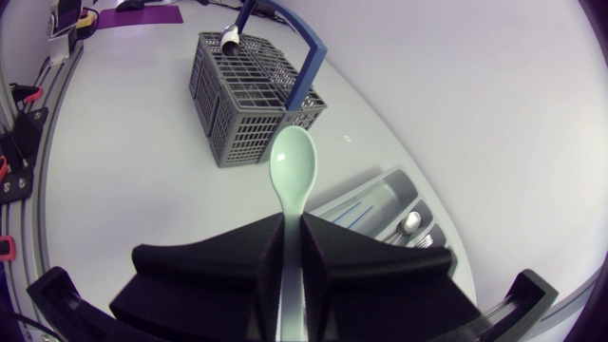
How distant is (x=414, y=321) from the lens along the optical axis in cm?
2.9

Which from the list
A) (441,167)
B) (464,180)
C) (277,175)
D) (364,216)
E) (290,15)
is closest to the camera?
(277,175)

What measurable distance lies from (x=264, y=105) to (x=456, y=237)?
0.67 m

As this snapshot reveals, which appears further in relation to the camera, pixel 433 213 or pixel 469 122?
pixel 469 122

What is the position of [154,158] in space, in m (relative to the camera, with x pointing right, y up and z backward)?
(-0.203, 0.003, -0.264)

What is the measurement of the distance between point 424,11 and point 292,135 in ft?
2.42

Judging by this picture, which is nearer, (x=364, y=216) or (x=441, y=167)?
(x=364, y=216)

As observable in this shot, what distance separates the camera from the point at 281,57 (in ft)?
1.18

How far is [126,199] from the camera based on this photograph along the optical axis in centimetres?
21.1

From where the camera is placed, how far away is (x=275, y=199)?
32.0cm

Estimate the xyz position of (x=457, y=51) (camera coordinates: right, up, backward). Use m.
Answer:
(0.489, 0.327, -0.453)

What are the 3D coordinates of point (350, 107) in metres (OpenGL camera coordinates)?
(0.168, 0.161, -0.637)

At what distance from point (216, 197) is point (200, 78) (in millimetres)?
197

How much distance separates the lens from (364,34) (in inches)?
27.09

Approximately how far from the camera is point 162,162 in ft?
0.88

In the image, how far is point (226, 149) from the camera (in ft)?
0.91

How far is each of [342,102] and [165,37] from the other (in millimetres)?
568

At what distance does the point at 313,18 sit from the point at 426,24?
52.6 centimetres

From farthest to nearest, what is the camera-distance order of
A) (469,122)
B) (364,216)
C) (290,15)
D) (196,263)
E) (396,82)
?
(396,82) → (469,122) → (364,216) → (290,15) → (196,263)

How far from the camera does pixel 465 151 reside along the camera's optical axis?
50.4 cm

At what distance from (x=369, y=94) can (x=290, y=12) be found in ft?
1.91

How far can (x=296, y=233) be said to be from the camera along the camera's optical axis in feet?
0.32

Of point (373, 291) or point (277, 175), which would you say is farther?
point (277, 175)
